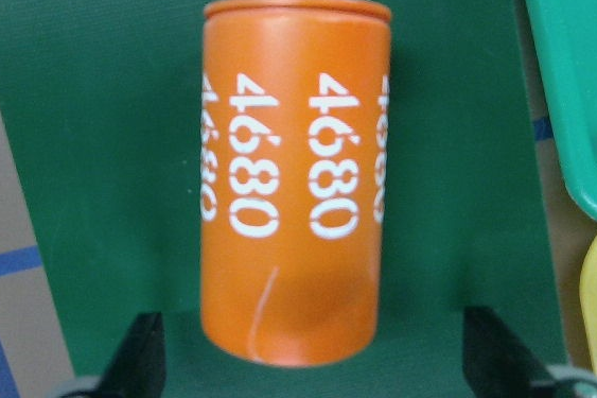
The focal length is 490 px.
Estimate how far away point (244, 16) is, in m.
0.104
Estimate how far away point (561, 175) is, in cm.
20.6
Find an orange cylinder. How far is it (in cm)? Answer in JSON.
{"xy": [296, 64], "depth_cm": 10.3}
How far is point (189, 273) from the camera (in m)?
0.147
